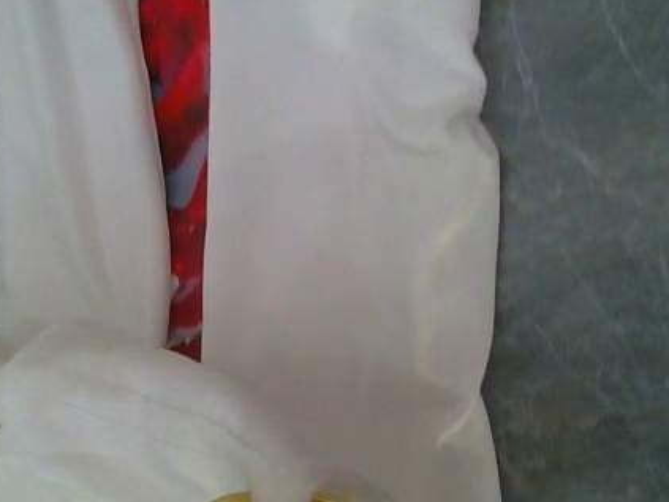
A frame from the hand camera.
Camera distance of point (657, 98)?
171 mm
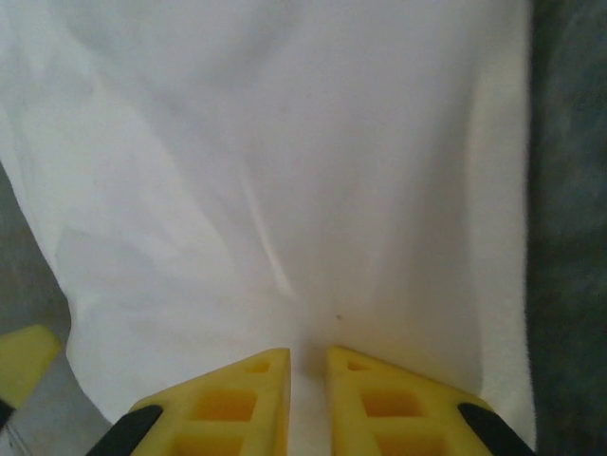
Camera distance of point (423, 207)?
70 mm
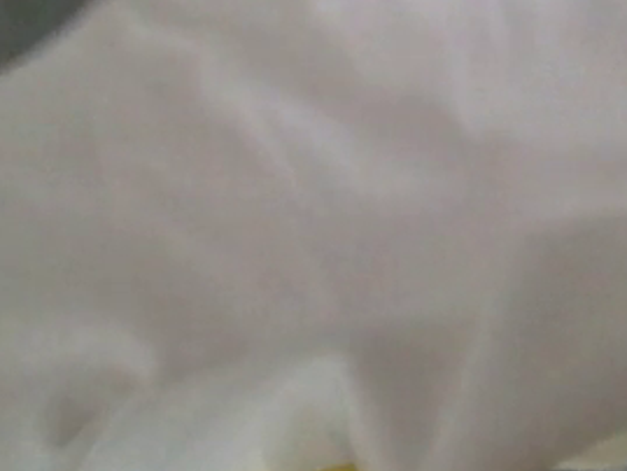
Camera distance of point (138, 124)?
253 mm
